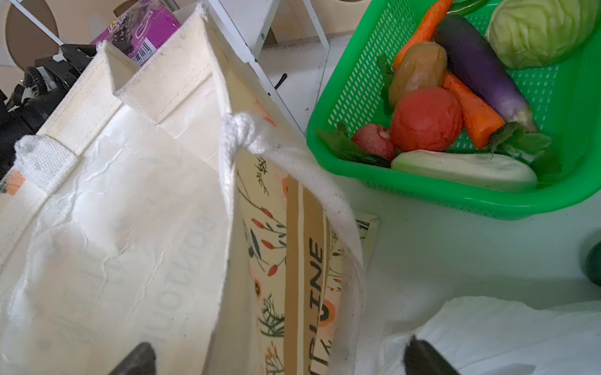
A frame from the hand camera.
How far is the green basket at [357, 100] away from the white plastic bag at [553, 370]?
[A] 58cm [B] 31cm [C] 16cm [D] 110cm
B
the depth at the white plastic bag at [553, 370]?
[A] 24cm [B] 12cm [C] 17cm [D] 35cm
A
Estimate the distance between the camera and the point at [525, 196].
[A] 24cm [B] 14cm
A
Determine the distance from the point at [566, 61] to the point at [483, 182].
[A] 7cm [B] 4cm [C] 19cm [D] 11cm
C
Distance between the point at [55, 238] and the point at [15, 361] please
[A] 13cm [B] 8cm
B
What's the length of the vector from the point at [525, 196] to the point at [147, 183]?
[A] 18cm [B] 30cm
B
I want to know how far the green basket at [357, 100] is from the camera.
[A] 20cm [B] 10cm [C] 5cm [D] 42cm
D
